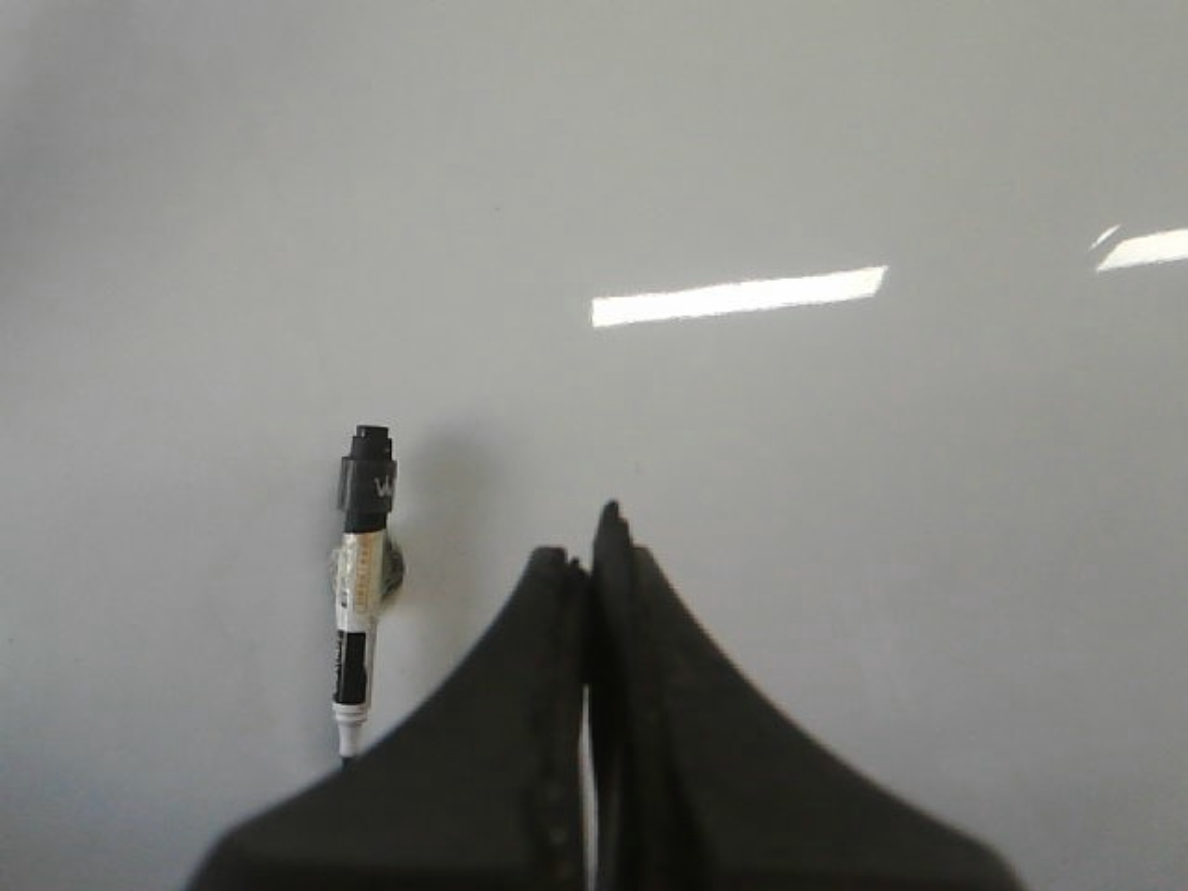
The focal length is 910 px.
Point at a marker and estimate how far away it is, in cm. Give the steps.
Location: (362, 567)
Edge pixels: (368, 426), (368, 710)
Span in the image = 710 - 426 = 284 px
Real span: about 11.4 cm
Distance from the camera = focal length * real span / span in the image = 910 * 11.4 / 284 = 36.5 cm
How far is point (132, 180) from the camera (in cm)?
37.6
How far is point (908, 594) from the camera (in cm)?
39.4
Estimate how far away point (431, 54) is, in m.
0.383
